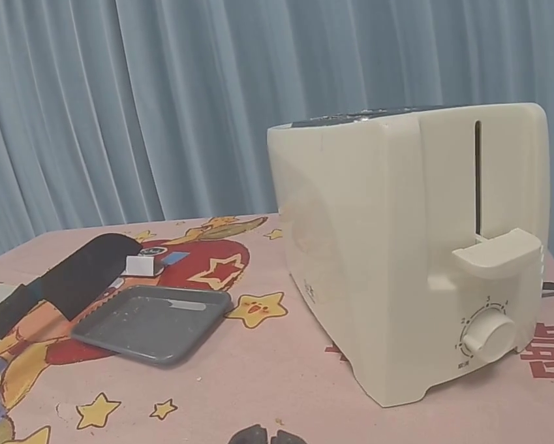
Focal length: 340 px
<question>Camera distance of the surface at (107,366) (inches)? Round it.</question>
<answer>10 in from the camera.</answer>
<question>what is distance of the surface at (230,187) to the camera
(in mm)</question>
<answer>It's roughly 1239 mm from the lens.</answer>
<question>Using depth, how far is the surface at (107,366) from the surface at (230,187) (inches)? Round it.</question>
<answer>Around 40 in, point to point.</answer>
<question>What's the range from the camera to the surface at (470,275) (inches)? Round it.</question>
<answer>6 in from the camera.</answer>
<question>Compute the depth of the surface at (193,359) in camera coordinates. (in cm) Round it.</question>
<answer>It's about 26 cm away.</answer>
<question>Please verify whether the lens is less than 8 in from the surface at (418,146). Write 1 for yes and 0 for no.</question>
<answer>1</answer>
